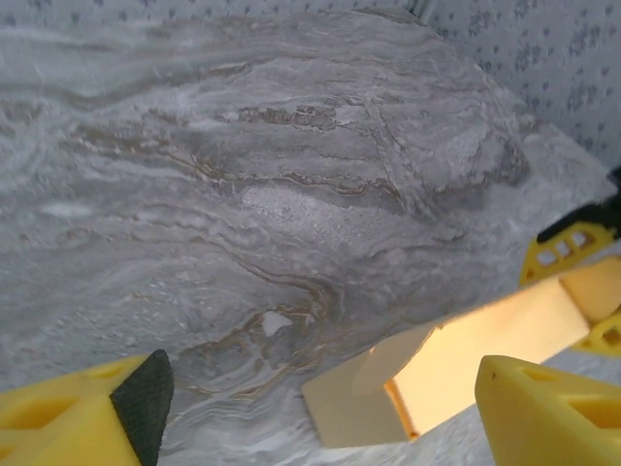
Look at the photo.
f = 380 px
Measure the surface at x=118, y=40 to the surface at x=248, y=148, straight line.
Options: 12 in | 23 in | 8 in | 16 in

8 in

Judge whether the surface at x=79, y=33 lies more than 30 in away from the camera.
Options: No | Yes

No

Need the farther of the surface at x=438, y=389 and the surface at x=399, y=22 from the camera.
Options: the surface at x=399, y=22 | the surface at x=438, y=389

the surface at x=399, y=22

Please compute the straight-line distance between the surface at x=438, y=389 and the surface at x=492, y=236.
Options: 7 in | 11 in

11 in

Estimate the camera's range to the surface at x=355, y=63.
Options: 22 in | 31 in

22 in

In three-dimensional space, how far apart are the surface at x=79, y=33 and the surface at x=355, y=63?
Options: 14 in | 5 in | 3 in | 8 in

14 in

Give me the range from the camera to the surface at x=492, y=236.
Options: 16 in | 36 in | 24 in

16 in

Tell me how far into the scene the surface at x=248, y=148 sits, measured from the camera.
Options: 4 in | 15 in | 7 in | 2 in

15 in

